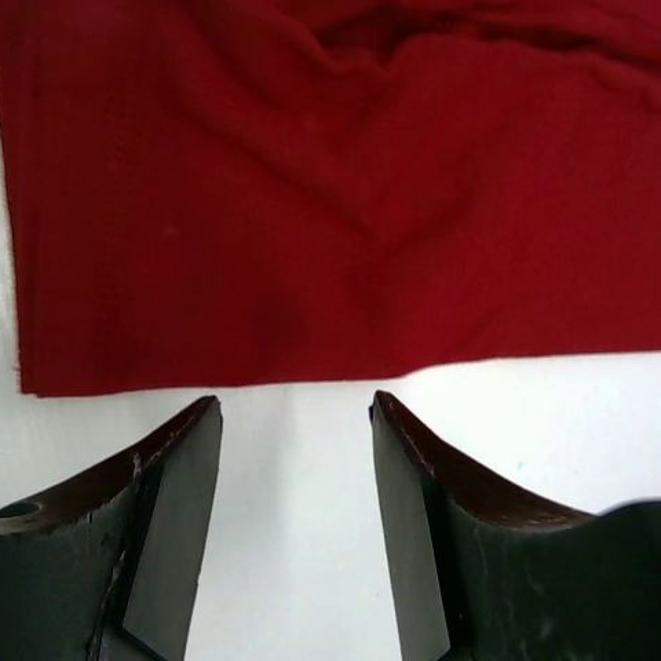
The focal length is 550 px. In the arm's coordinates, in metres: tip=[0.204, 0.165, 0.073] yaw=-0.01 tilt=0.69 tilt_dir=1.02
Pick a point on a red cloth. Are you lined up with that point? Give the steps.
Red cloth: pixel (265, 192)
Where the gripper would land if it went straight down: (248, 353)
Offset right in the image ≈ 0.007 m
Offset up in the image ≈ 0.054 m
Image right, in the arm's axes = (cos(yaw), sin(yaw)) = (cos(-0.01), sin(-0.01)) = (1.000, -0.010)
Image up, in the arm's axes = (-sin(yaw), cos(yaw)) = (0.010, 1.000)
Move = offset right · image right + offset up · image up = 0.007 · (1.000, -0.010) + 0.054 · (0.010, 1.000) = (0.008, 0.054) m
Target = tip + move = (0.204, 0.165) + (0.008, 0.054) = (0.212, 0.219) m
Length of the move = √(0.008² + 0.054²) = 0.055 m
Lined up (within 0.02 m)? 0.055 ≥ 0.02, so no
